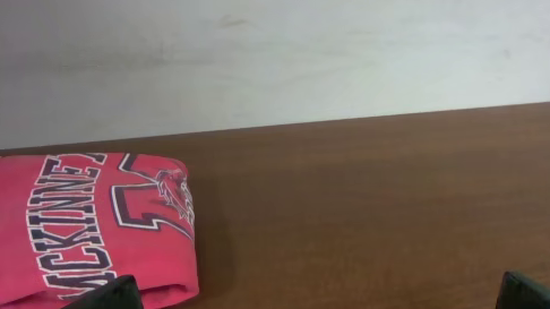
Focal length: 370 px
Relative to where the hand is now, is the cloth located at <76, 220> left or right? Left.
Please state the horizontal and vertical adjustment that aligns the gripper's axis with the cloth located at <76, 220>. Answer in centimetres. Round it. Left: 19 centimetres, then down: 9 centimetres.
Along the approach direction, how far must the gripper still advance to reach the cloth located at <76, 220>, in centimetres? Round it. About 16 centimetres.
